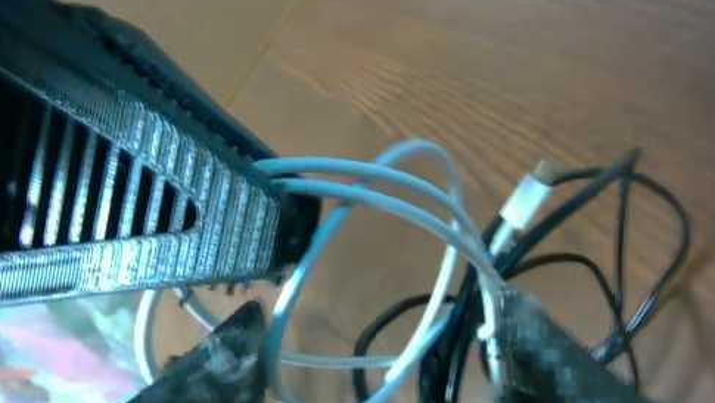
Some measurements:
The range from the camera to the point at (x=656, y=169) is 0.325 meters.
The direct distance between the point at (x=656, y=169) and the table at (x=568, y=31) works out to 0.164 meters.
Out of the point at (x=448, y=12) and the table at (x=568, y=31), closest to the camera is the table at (x=568, y=31).
